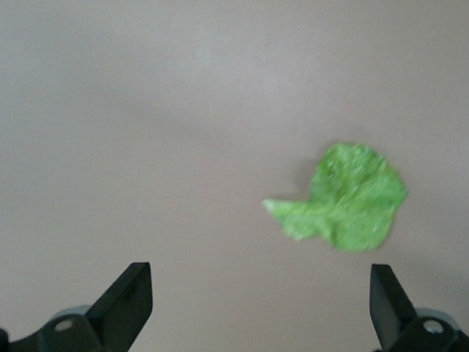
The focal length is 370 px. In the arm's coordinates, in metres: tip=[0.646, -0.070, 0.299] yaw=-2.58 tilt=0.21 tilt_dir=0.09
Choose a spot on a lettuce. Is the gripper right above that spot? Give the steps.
Lettuce: pixel (345, 199)
Where the gripper would land: (321, 196)
Error right in the image ~ 0.029 m
Error up in the image ~ -0.002 m
Image right, in the arm's axes = (cos(yaw), sin(yaw)) = (cos(-2.58), sin(-2.58)) = (-0.846, -0.533)
Image up, in the arm's axes = (-sin(yaw), cos(yaw)) = (0.533, -0.846)
Move = error right * image right + error up * image up = 0.029 * (-0.846, -0.533) + (-0.002) * (0.533, -0.846) = (-0.026, -0.014) m
New position = tip + move = (0.646, -0.070) + (-0.026, -0.014) = (0.620, -0.084) m
Distance to move = sqrt((-0.026)**2 + (-0.014)**2) = 0.030 m
Lined up (within 0.02 m)? 0.030 >= 0.02, so no
